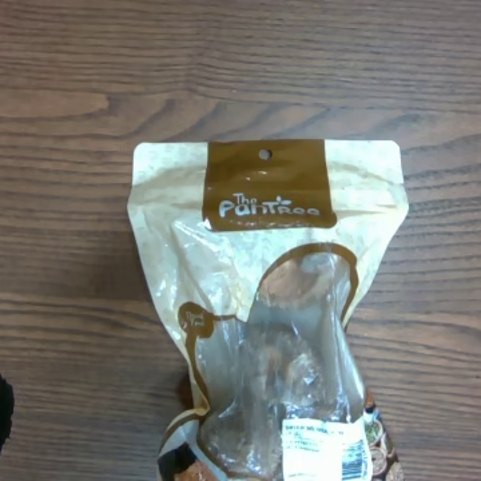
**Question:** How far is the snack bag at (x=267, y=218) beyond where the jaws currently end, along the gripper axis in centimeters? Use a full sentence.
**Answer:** The gripper's remaining advance to be level with the snack bag is 13.9 cm.

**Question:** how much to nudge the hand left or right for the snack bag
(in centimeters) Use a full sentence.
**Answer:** To line the gripper up with the snack bag, it needs to move 1.5 cm right.

